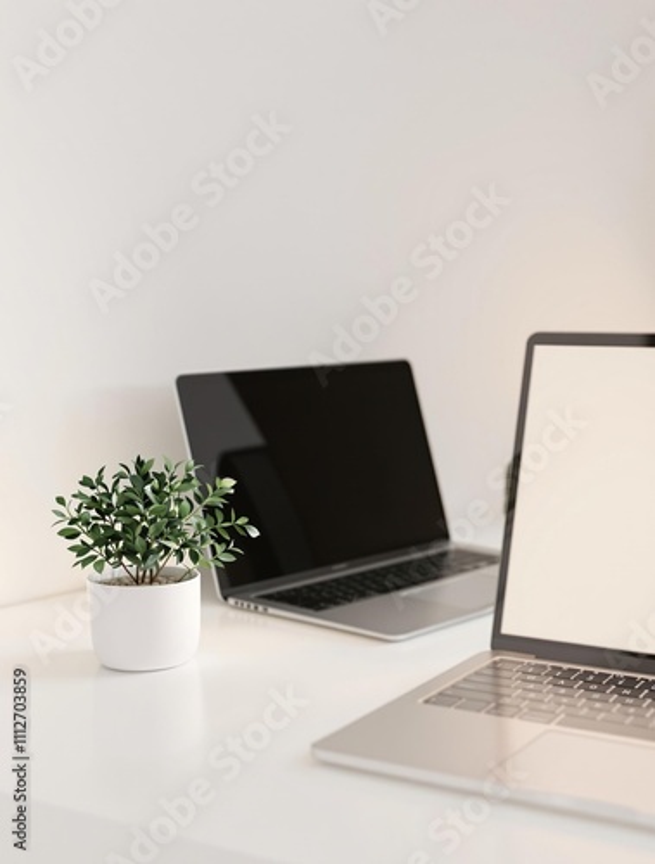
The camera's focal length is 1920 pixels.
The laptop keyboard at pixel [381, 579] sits 74.0in from the camera.
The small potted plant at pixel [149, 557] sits 63.0in from the camera.
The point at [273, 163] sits 77.5in from the camera.
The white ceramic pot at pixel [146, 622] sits 62.6in from the camera.
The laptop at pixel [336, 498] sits 76.5in from the camera.
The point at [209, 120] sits 74.6in from the camera.
